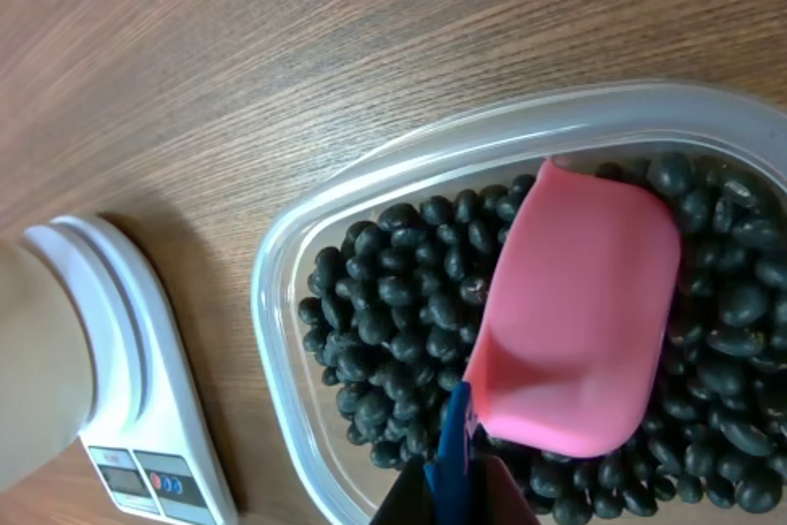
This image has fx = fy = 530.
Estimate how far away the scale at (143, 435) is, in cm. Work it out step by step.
Real size ≈ 21.6 cm
Edge pixels: (74, 217), (174, 524)
Size in pixels = sqrt((174 - 74)^2 + (524 - 217)^2) = 323 px
Distance = focal length * real size / size in pixels = 530 * 21.6 / 323 = 35.4 cm
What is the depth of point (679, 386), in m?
0.132
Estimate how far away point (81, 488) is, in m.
0.485
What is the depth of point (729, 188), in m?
0.113
